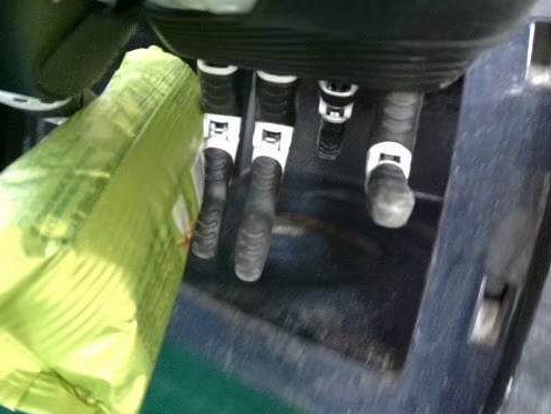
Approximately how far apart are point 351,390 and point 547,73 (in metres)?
0.160

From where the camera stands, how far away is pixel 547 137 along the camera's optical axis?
0.416 ft

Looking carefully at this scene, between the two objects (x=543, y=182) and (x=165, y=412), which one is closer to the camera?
(x=543, y=182)

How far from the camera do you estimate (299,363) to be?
198mm

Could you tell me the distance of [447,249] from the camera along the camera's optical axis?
0.506 feet

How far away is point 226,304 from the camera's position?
22.2 centimetres

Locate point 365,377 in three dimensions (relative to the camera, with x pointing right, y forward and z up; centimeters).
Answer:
(4.0, 17.9, -7.9)

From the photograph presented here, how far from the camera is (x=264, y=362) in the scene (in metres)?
0.210

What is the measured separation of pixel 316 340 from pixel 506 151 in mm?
124

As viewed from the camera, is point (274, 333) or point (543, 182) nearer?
point (543, 182)

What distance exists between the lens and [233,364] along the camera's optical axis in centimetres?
22.2

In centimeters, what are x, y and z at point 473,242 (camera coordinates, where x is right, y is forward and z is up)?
(7.6, 14.8, -1.5)

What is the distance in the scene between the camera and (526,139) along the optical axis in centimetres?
13.2

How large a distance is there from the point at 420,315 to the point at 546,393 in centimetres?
6.4

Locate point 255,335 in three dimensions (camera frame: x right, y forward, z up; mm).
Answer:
(-11, 211, -67)

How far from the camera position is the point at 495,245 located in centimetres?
14.3

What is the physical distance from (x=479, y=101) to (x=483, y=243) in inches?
2.15

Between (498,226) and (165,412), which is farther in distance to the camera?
(165,412)

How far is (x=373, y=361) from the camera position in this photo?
18.2cm

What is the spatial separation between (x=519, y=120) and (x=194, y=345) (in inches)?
8.11
